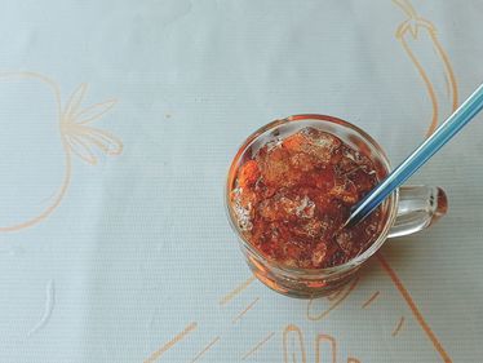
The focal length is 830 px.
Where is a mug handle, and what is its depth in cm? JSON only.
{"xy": [419, 208], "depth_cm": 41.6}
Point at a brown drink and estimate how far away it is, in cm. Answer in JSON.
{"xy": [305, 199], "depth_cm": 40.9}
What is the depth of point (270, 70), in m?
0.495
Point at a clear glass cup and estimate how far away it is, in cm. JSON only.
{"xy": [393, 224], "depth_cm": 41.0}
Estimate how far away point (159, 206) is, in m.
0.463
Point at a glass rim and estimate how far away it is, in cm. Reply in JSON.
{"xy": [300, 270], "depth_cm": 38.9}
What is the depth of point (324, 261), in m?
0.403
